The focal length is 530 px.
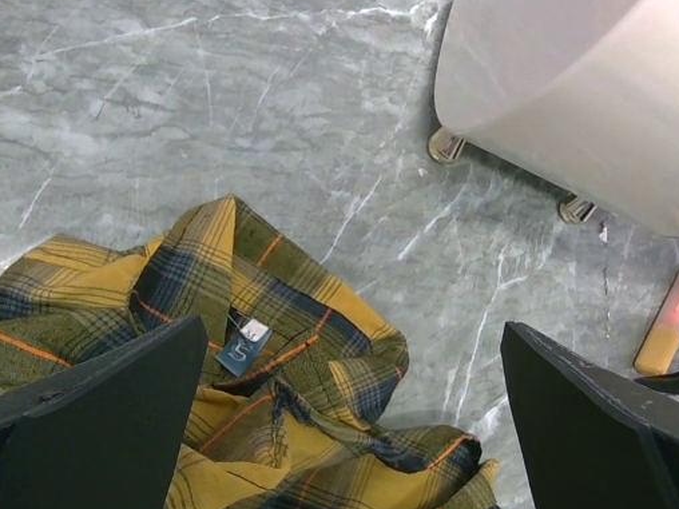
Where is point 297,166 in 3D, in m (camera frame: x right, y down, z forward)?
(-0.026, -0.056, 0.337)

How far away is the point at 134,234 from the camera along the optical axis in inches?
11.66

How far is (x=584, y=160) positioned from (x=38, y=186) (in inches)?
11.41

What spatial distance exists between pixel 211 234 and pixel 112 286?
0.056m

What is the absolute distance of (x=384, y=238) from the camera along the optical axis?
1.152 ft

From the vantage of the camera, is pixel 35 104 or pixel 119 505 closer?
pixel 119 505

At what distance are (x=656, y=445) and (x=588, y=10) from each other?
20.4 cm

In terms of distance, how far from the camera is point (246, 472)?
17.6 centimetres

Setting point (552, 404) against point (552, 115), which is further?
point (552, 115)

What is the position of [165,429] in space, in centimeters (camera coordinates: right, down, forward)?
(-4.1, 4.1, 12.5)

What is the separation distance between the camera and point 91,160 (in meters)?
0.295

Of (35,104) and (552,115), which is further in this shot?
(35,104)

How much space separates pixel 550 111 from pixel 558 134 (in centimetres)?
2.1

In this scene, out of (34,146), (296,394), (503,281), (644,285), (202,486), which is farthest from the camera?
(644,285)

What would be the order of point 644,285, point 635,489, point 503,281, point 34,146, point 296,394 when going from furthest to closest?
point 644,285, point 503,281, point 34,146, point 296,394, point 635,489

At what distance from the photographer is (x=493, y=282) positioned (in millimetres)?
378

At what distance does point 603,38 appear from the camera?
199mm

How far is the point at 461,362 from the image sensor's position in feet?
1.171

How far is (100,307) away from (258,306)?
8.0cm

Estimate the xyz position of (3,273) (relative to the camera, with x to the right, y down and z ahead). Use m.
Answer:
(-0.161, 0.009, 0.260)

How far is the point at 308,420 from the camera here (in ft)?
0.779

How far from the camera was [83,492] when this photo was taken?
0.091 m

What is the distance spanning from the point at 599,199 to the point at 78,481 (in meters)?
0.317
